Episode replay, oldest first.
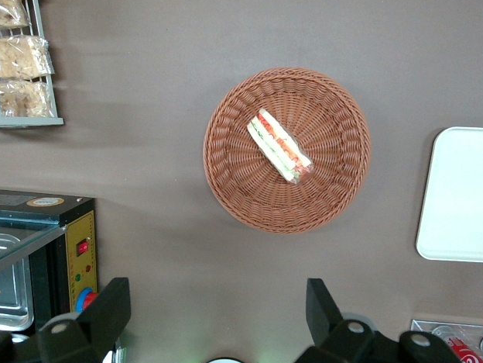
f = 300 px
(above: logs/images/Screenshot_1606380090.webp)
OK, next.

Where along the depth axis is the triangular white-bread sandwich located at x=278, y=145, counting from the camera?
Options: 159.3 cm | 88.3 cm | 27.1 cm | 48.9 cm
48.9 cm
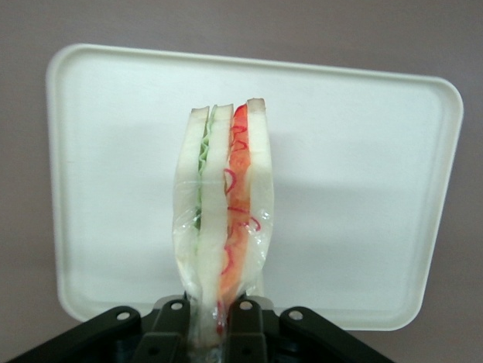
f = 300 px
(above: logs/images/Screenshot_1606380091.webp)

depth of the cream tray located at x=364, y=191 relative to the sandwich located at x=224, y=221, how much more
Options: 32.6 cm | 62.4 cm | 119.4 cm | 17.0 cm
17.0 cm
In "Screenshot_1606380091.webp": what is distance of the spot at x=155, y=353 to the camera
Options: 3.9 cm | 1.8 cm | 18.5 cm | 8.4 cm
8.4 cm
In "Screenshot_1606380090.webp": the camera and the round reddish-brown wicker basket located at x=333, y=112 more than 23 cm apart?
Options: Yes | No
Yes
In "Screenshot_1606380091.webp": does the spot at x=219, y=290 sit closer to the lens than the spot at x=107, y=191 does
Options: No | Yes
Yes
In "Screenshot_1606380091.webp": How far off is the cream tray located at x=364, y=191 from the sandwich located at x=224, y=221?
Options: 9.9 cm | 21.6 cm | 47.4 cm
21.6 cm
